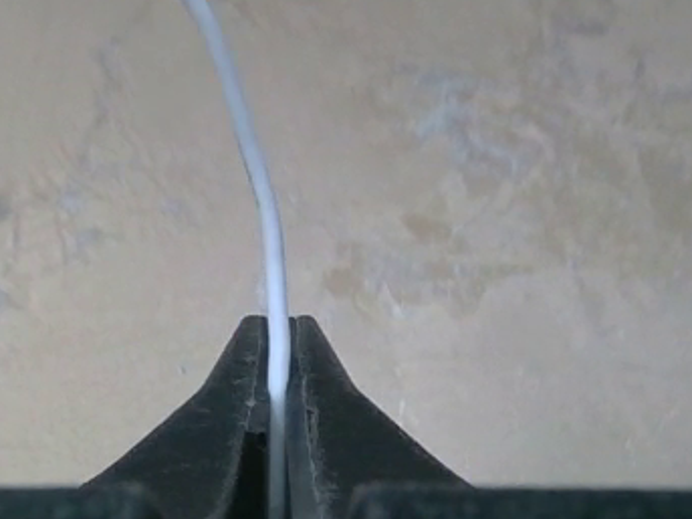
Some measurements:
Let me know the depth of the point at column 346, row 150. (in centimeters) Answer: 36.2 centimeters
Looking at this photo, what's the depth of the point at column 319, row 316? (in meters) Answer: 0.322 meters
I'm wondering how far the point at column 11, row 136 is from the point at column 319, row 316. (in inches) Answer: 7.1 inches
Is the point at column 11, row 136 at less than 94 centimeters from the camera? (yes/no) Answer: yes
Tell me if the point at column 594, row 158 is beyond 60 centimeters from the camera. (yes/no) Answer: no
